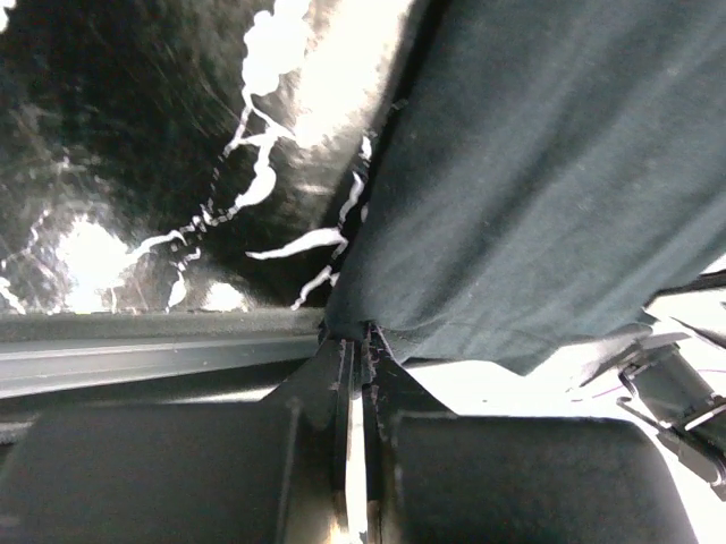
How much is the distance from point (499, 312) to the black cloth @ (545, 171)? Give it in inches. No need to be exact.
Approx. 3 inches.

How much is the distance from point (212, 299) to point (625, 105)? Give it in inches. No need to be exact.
Approx. 4 inches.

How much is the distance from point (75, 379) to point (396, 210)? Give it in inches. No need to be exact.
Approx. 4 inches.

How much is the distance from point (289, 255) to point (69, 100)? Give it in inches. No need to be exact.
Approx. 2 inches.

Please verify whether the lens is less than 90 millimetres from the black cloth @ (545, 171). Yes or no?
No.

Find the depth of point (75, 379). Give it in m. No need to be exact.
Approx. 0.11 metres.

